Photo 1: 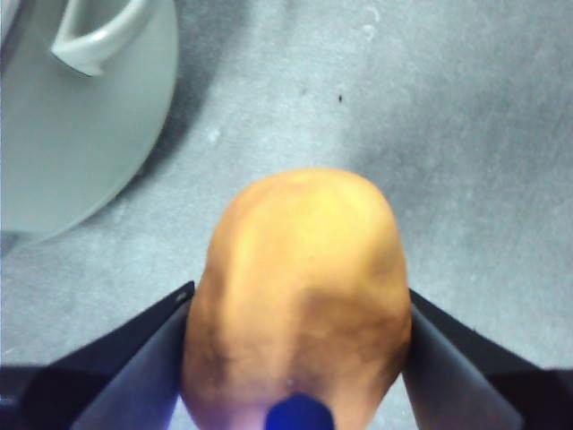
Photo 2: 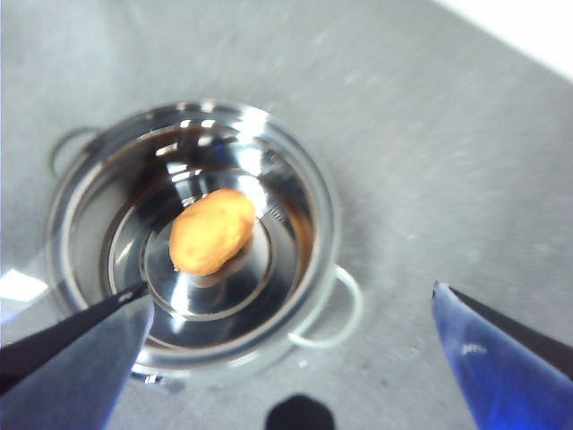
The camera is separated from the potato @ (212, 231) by 0.364 m.
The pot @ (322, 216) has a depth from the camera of 0.348 m.
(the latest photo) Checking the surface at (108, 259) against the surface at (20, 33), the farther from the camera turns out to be the surface at (20, 33).
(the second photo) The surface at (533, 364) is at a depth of 0.086 m.
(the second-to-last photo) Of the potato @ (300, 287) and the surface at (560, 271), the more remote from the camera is the surface at (560, 271).
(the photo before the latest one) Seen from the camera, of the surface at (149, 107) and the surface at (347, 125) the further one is the surface at (347, 125).
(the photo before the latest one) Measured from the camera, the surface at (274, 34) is 0.270 m away.
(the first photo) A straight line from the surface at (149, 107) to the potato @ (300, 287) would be 0.178 m long.
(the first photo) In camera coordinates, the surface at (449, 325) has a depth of 0.101 m.
